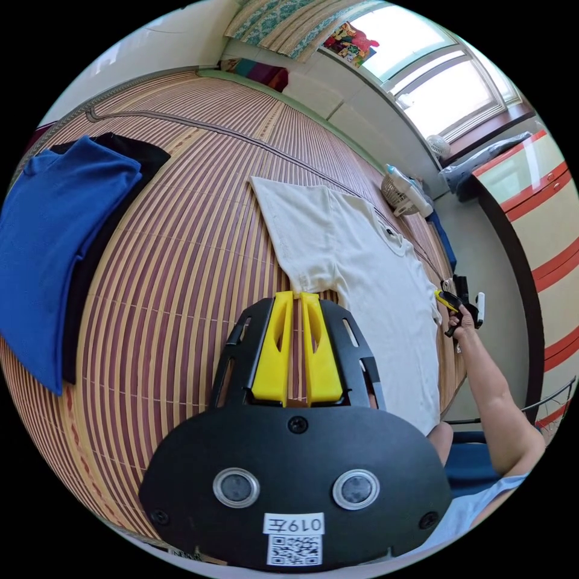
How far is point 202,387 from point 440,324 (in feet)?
2.77

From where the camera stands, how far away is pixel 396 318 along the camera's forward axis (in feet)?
1.09

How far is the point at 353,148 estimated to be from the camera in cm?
82.8

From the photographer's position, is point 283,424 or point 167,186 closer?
point 283,424

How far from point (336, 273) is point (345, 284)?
2.3cm

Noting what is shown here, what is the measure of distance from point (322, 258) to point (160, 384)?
0.811 ft

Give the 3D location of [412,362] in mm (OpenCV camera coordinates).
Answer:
(300, 167, 340)

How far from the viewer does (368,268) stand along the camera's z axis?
31.1 cm

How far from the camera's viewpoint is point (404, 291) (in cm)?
39.8

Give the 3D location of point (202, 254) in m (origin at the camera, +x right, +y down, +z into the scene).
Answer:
(-0.096, -0.044, 0.168)

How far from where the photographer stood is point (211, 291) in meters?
0.16

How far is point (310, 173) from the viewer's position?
358 millimetres

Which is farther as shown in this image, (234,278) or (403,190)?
(403,190)

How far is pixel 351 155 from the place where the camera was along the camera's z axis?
679 millimetres

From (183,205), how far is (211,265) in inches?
3.74

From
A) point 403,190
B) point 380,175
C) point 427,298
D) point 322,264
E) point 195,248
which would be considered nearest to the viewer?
point 195,248

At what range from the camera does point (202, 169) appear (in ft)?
0.66

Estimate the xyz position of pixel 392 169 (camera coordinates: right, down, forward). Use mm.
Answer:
(499, -613, 610)

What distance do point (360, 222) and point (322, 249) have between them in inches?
7.13

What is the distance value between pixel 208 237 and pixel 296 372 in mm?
184

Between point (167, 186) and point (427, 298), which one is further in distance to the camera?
point (427, 298)

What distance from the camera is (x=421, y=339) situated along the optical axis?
0.40 metres

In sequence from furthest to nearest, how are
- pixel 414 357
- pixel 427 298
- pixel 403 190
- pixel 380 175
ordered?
pixel 380 175, pixel 403 190, pixel 427 298, pixel 414 357
